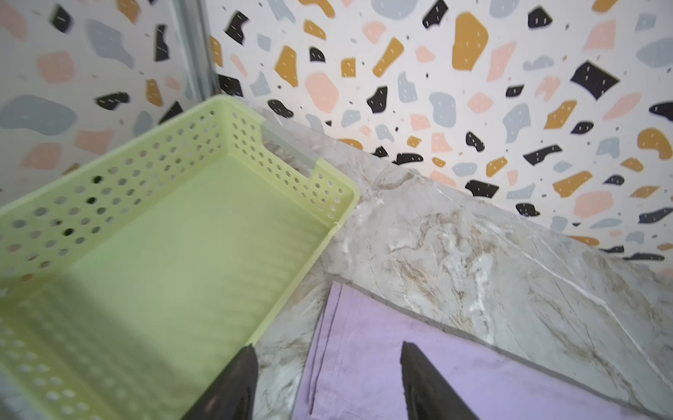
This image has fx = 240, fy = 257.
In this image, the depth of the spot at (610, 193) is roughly 407 millimeters.
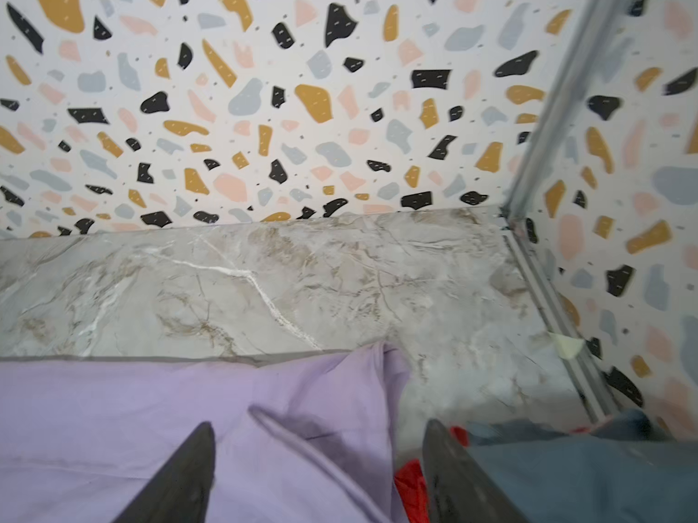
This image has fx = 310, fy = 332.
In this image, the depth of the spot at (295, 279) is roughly 473 millimeters.
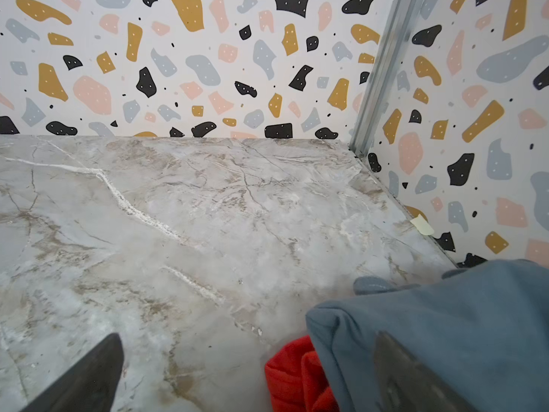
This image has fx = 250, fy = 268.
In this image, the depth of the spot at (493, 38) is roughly 317 millimeters.
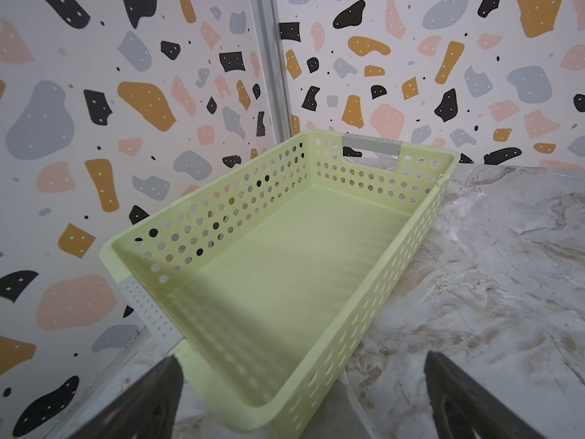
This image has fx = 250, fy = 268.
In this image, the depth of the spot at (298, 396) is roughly 124 millimeters.
